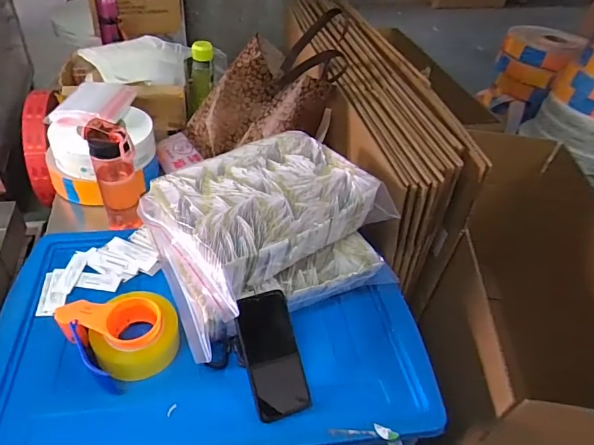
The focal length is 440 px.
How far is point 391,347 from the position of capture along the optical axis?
2.291 feet

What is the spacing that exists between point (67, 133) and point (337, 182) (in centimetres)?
59.2

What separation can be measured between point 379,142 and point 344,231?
210 millimetres

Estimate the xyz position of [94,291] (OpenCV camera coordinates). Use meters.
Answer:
(-0.345, 0.117, 0.715)

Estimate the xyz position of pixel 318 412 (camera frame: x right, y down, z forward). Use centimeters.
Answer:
(2.9, 26.2, 60.5)

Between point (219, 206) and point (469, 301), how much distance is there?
51.3 centimetres

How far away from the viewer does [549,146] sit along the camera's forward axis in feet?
4.46

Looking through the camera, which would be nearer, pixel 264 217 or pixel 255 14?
pixel 264 217

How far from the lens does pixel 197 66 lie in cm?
113.2

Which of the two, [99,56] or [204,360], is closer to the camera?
[204,360]

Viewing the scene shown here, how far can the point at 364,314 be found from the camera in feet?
2.45

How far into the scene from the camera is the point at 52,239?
2.584 ft

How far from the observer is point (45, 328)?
0.65 metres

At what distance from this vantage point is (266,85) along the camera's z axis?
997mm

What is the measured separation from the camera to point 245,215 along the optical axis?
0.60 metres

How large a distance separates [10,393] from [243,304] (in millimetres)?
340

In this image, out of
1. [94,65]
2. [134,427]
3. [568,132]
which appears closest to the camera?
[134,427]

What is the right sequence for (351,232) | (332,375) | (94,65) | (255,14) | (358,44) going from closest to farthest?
(332,375) < (351,232) < (94,65) < (358,44) < (255,14)

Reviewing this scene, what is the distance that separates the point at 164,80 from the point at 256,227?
0.70 m

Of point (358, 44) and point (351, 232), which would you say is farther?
point (358, 44)

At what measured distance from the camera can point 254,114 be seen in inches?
39.31

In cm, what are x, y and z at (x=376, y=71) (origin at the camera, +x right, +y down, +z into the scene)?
(19.2, -37.0, 109.1)

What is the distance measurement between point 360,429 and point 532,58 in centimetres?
257.2
